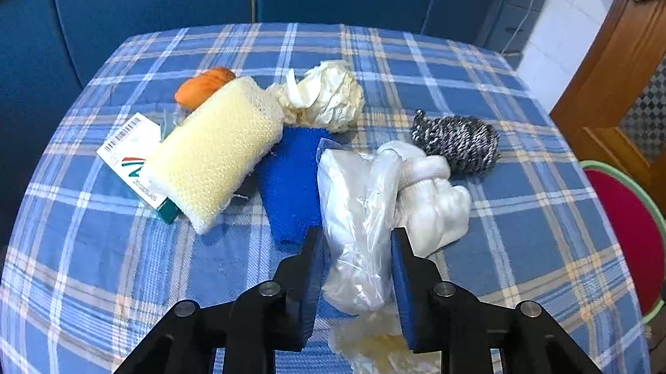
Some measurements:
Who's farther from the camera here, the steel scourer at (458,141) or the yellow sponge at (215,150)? the steel scourer
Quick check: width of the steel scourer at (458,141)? 1.7 inches
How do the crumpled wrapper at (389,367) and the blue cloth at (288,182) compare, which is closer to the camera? the crumpled wrapper
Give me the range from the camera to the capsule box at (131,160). 5.8 inches
